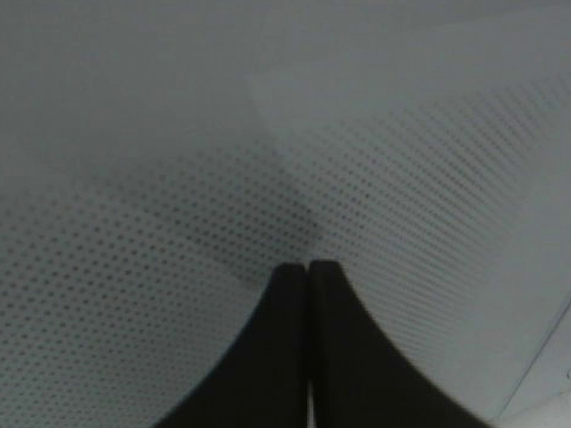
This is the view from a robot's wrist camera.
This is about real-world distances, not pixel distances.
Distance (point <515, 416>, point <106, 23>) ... 27 centimeters
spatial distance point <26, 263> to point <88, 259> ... 1 centimeter
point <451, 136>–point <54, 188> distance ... 9 centimeters
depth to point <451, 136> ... 13 centimeters
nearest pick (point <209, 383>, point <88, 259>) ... Point <209, 383>
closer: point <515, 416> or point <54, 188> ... Point <54, 188>
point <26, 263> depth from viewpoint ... 11 centimeters
